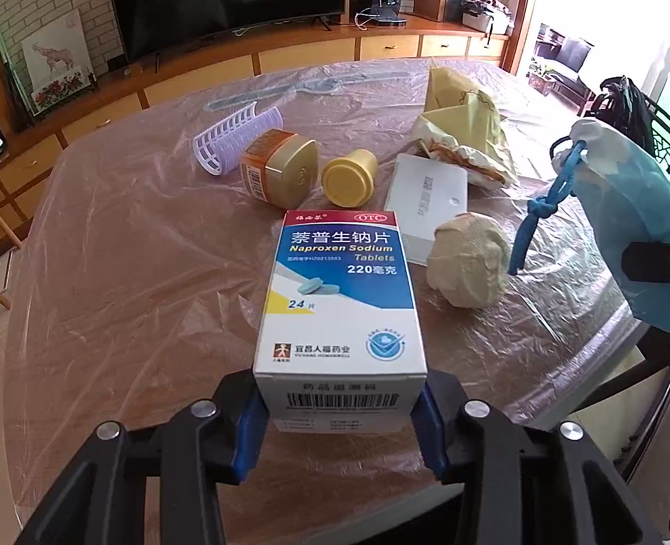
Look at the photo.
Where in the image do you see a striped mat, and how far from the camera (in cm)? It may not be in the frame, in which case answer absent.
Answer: absent
